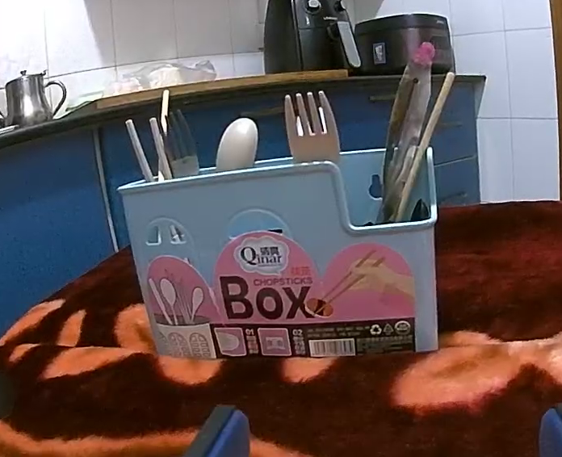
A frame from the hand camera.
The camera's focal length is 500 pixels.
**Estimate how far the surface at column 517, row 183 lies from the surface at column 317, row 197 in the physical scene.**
1.45 meters

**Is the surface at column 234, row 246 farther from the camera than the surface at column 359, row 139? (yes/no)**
no

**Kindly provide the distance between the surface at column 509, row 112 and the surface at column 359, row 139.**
0.62 meters

